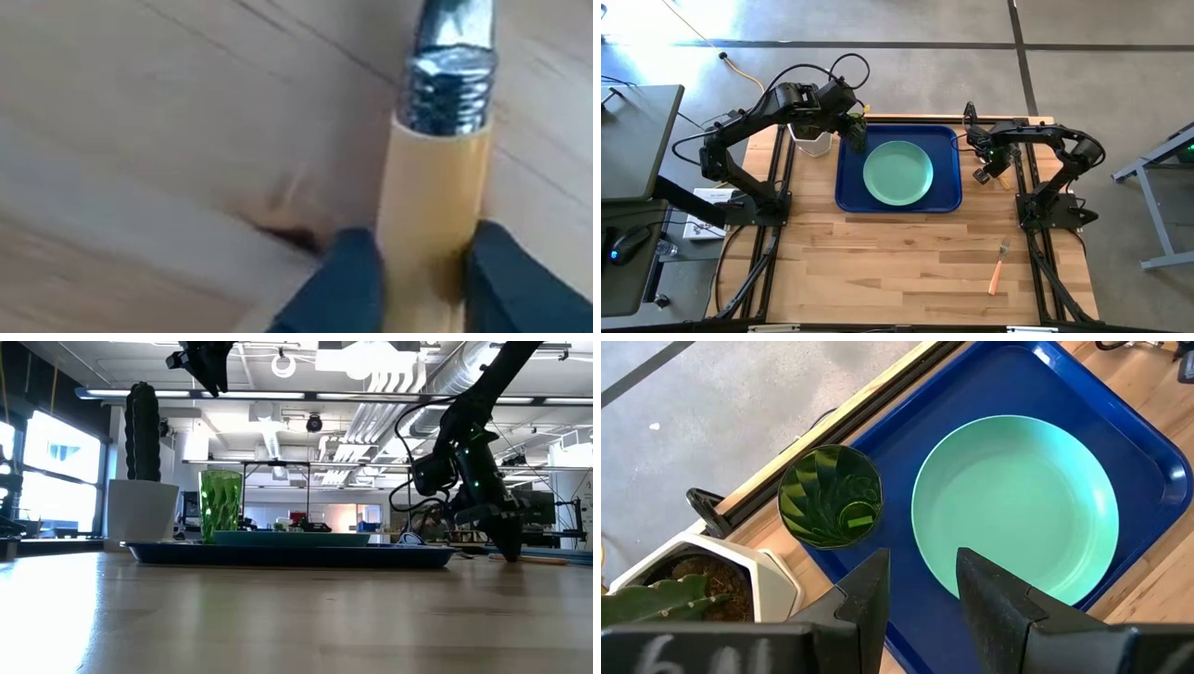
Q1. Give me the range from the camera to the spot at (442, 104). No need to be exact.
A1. 9 centimeters

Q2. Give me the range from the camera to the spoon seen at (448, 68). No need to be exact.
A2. 8 centimeters

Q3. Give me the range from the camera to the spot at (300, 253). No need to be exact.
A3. 11 centimeters

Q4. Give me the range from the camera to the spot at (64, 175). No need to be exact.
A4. 10 centimeters

